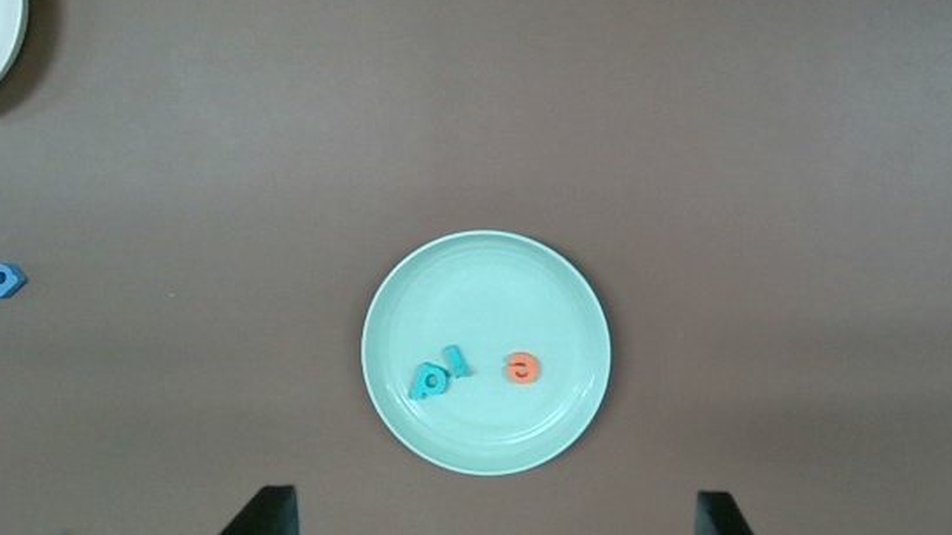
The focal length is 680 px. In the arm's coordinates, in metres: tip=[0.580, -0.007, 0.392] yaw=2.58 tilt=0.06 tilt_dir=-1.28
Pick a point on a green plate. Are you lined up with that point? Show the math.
Green plate: pixel (495, 295)
Where the gripper would land: (552, 296)
Error right in the picture ≈ -0.047 m
Error up in the picture ≈ 0.001 m
Picture right, in the arm's axes = (cos(yaw), sin(yaw)) = (cos(2.58), sin(2.58)) = (-0.846, 0.533)
Picture up, in the arm's axes = (-sin(yaw), cos(yaw)) = (-0.533, -0.846)
Move = error right × picture right + error up × picture up = -0.047 × (-0.846, 0.533) + 0.001 × (-0.533, -0.846) = (0.039, -0.026) m
New position = tip + move = (0.580, -0.007) + (0.039, -0.026) = (0.619, -0.033) m
Distance to move = √(0.039² + (-0.026)²) = 0.047 m
Lined up (within 0.02 m)? 0.047 ≥ 0.02, so no
